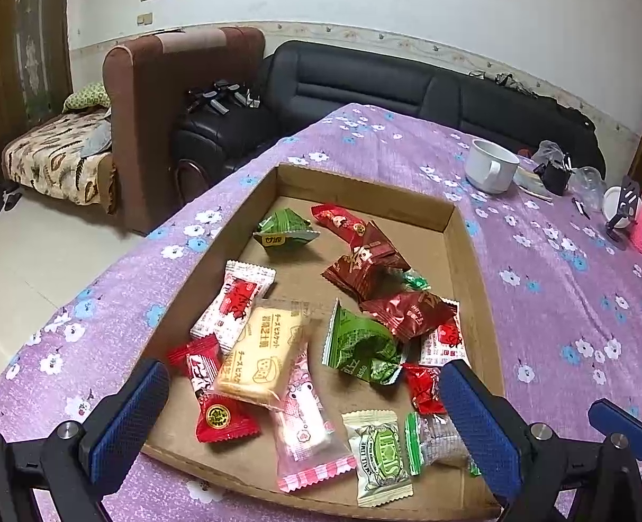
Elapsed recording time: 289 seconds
Give me the range from the camera to the yellow biscuit pack @ (259, 356). I need it in inches.
Answer: 7 in.
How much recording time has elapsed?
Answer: The elapsed recording time is 289 seconds.
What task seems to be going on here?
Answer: Picking up or sorting wrapped snacks
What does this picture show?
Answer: A gripper's jaws reach toward an open cardboard box of wrapped snacks on a table with a purple floral cloth, with a black sofa behind it.
